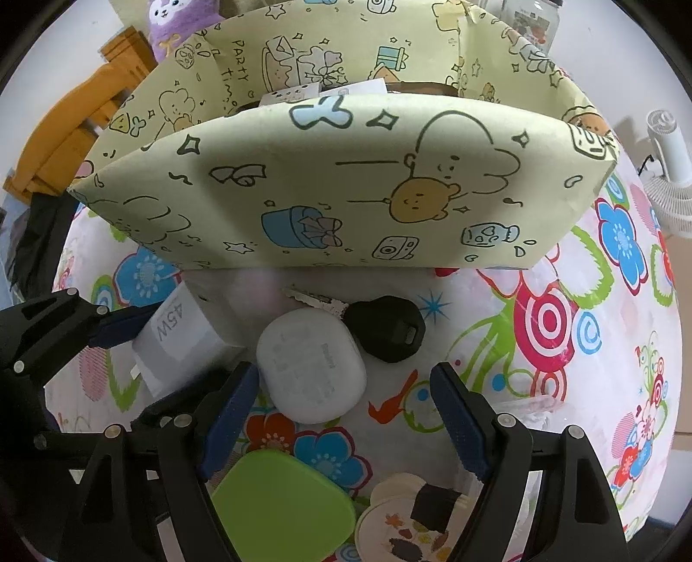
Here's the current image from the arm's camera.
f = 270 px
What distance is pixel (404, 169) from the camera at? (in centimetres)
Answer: 5.8 centimetres
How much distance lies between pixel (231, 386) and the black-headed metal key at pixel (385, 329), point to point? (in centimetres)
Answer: 7.3 centimetres
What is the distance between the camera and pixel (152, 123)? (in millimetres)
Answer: 87 millimetres
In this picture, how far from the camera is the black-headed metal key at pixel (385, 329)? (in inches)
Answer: 4.9 inches
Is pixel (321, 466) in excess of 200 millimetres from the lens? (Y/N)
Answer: N
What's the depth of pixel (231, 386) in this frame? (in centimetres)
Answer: 9.3 centimetres
